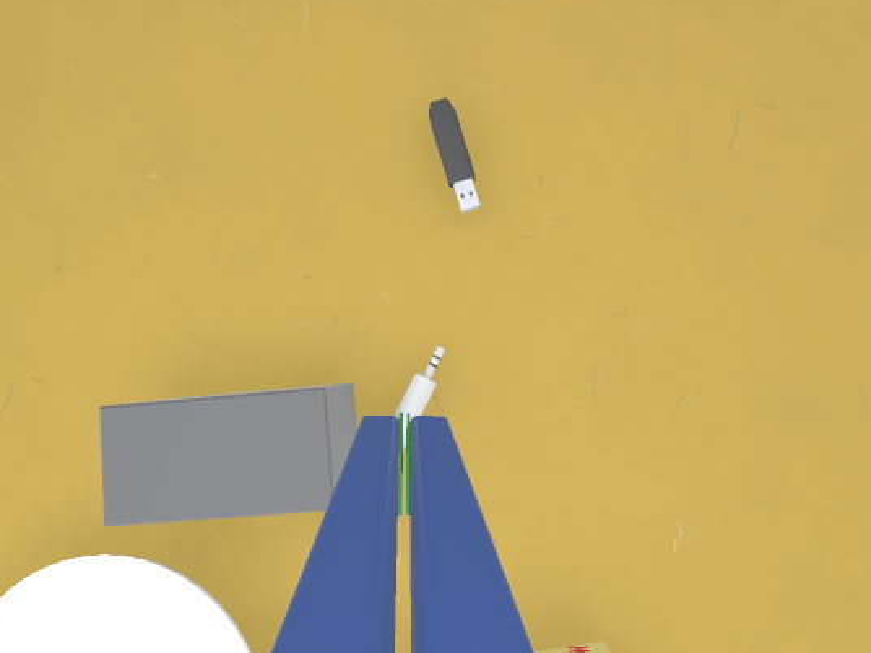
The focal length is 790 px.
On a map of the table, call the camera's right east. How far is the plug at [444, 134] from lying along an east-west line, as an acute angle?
About 74 deg.

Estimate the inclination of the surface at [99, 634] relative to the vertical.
About 90 deg.

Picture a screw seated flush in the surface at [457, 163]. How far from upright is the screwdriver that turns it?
About 0 deg.

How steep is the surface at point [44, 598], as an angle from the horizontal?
About 55 deg.

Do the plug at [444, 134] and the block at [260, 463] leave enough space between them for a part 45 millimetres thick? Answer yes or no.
Yes.

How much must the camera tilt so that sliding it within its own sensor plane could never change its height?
About 4 deg.

